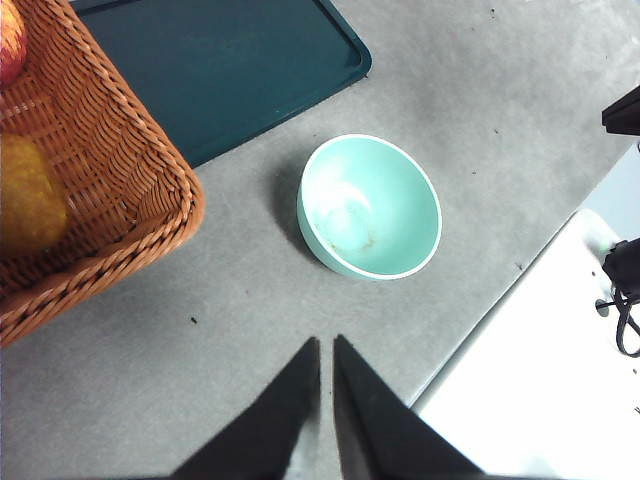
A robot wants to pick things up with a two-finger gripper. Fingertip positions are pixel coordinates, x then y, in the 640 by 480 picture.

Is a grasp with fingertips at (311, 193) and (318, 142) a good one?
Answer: No

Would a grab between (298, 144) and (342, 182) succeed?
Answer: Yes

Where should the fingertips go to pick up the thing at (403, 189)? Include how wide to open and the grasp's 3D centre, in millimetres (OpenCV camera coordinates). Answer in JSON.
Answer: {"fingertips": [[323, 130], [339, 190]], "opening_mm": 57, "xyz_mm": [3, -69, 384]}

